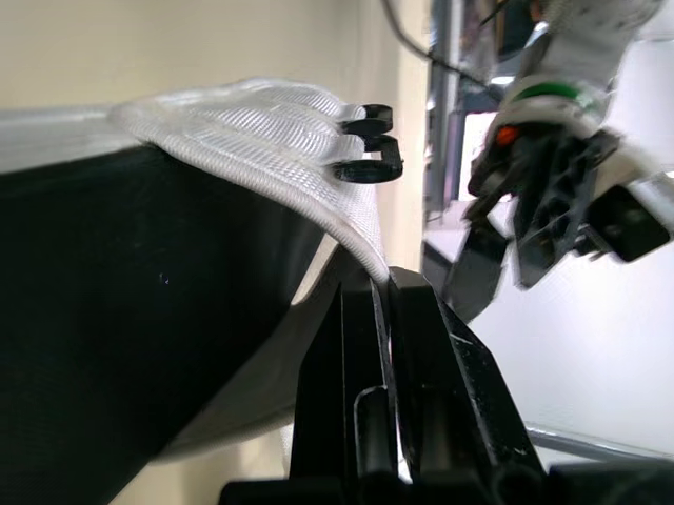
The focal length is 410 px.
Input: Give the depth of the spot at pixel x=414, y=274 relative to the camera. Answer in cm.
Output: 9.0
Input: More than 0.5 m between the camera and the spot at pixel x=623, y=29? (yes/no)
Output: no
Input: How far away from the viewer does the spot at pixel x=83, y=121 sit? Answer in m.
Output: 0.094
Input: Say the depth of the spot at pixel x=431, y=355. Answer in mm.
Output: 67
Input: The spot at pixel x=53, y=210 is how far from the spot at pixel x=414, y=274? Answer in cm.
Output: 7.7
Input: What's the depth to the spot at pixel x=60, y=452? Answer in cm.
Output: 9.5
